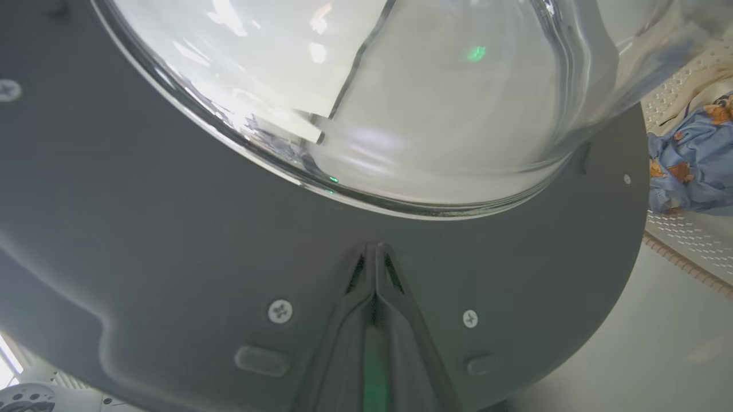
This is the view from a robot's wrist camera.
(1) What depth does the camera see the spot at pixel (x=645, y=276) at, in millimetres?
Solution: Around 394 millimetres.
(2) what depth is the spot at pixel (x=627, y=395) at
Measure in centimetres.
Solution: Around 38.7 centimetres.
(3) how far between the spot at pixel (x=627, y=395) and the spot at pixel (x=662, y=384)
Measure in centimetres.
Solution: Around 5.3 centimetres.
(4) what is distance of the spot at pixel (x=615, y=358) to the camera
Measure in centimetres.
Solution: Around 41.1 centimetres.
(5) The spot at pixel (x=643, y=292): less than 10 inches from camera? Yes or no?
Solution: No.
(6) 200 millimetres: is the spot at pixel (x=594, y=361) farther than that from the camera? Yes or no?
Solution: Yes.
